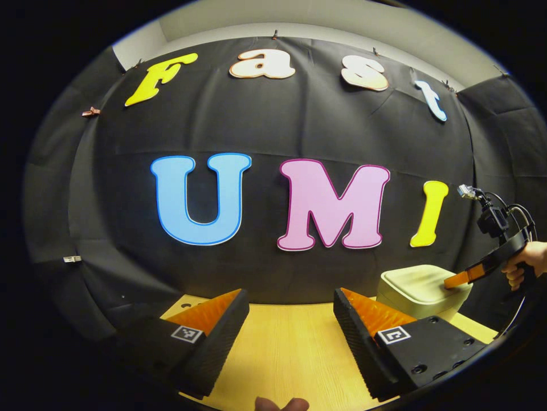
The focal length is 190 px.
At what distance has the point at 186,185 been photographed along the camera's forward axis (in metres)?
0.508

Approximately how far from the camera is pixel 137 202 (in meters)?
0.512

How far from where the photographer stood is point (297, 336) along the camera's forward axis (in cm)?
42.8

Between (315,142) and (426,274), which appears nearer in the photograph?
(426,274)

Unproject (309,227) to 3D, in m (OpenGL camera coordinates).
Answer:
(0.105, -0.073, -0.521)

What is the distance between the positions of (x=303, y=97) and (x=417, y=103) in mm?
491

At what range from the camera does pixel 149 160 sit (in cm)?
49.5

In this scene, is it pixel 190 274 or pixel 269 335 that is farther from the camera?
pixel 190 274

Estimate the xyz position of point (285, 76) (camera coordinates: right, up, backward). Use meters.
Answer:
(0.026, 0.511, -0.483)

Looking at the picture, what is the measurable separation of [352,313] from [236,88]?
0.686 metres

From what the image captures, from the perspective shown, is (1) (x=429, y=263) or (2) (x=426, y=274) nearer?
(2) (x=426, y=274)

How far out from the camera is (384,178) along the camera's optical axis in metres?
0.480

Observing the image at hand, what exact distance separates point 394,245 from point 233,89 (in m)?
0.817

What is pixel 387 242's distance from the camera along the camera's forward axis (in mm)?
517

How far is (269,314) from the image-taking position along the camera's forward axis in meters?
0.562

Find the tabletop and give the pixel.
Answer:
(284, 354)

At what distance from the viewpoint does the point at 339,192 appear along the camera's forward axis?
1.638 ft

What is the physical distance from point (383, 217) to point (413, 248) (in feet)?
0.694
